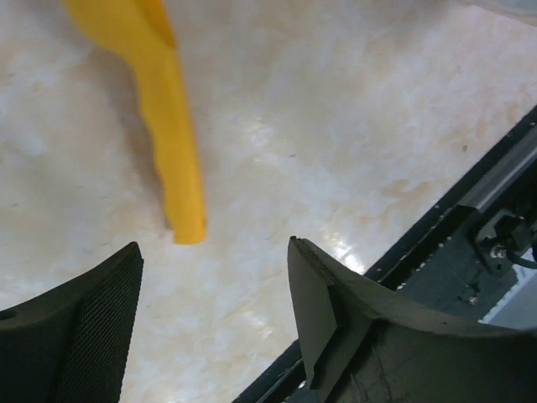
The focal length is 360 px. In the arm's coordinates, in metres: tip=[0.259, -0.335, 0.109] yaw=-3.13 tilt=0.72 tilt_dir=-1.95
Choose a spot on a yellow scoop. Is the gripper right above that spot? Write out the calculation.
Yellow scoop: at (125, 24)
Where the gripper would land: (177, 207)
Offset right in the image ≈ -0.029 m
Offset up in the image ≈ 0.097 m
Image right, in the arm's axes = (cos(yaw), sin(yaw)) = (cos(-3.13), sin(-3.13)) = (-1.000, -0.012)
Image up, in the arm's axes = (-sin(yaw), cos(yaw)) = (0.012, -1.000)
Move = offset right * image right + offset up * image up = -0.029 * (-1.000, -0.012) + 0.097 * (0.012, -1.000) = (0.030, -0.097) m
Target = tip + move = (0.259, -0.335) + (0.030, -0.097) = (0.289, -0.432) m
Distance to move = sqrt(0.030^2 + (-0.097)^2) = 0.102 m
Lined up (within 0.02 m)? 0.102 >= 0.02, so no
